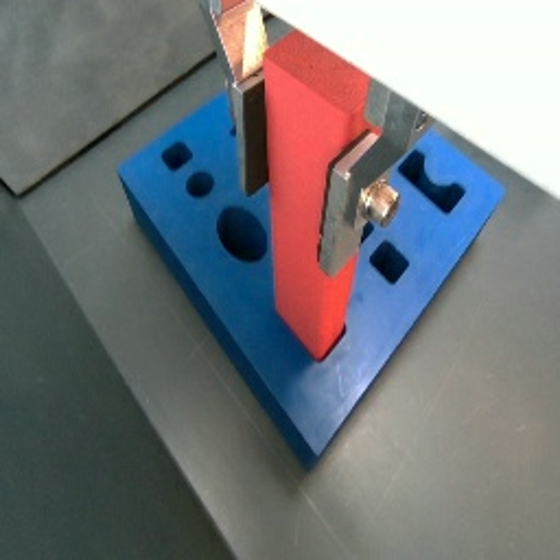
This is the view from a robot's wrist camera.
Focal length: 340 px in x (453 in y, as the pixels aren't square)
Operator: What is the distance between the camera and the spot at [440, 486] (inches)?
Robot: 9.2 inches
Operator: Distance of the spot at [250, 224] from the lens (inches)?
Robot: 10.8 inches
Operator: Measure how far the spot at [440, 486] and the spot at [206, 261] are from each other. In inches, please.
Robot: 7.9 inches
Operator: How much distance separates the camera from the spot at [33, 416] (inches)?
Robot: 6.1 inches
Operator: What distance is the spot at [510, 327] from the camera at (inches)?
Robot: 11.2 inches
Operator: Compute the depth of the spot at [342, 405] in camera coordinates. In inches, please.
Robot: 8.1 inches
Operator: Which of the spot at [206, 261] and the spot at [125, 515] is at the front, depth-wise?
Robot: the spot at [125, 515]
